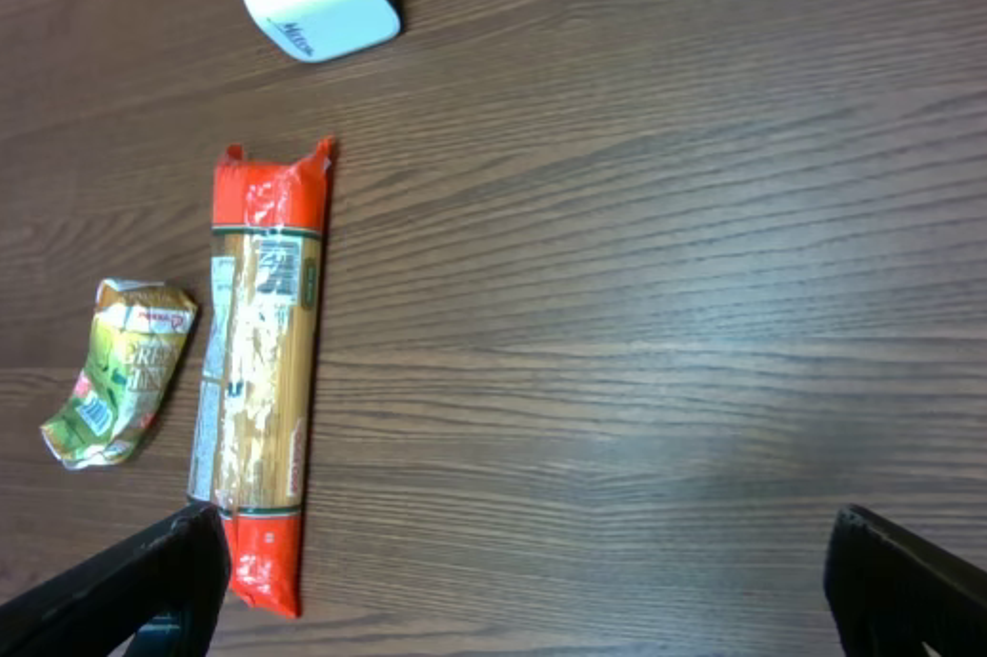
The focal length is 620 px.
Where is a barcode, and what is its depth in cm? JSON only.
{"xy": [277, 277], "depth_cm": 39.8}
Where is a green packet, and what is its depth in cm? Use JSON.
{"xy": [100, 421], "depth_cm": 43.4}
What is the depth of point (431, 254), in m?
0.399
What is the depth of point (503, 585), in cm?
36.4
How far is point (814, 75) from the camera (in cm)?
33.2
